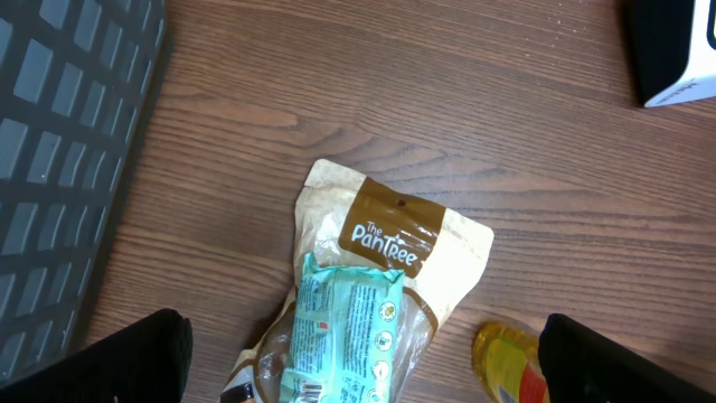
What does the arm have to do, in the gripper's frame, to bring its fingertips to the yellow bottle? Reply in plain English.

103 mm right, 140 mm down and 107 mm forward, relative to the hand.

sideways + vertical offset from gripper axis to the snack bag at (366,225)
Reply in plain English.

In the gripper's own frame, pointing the fingers straight at the snack bag at (366,225) calls for a shift of 5 mm right and 63 mm down.

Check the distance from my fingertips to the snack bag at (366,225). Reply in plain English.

approx 177 mm

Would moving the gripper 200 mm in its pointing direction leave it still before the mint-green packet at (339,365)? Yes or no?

No.

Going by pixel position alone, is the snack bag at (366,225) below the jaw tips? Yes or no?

No.

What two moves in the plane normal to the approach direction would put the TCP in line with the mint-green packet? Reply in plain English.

13 mm left and 134 mm down in the gripper's own frame.

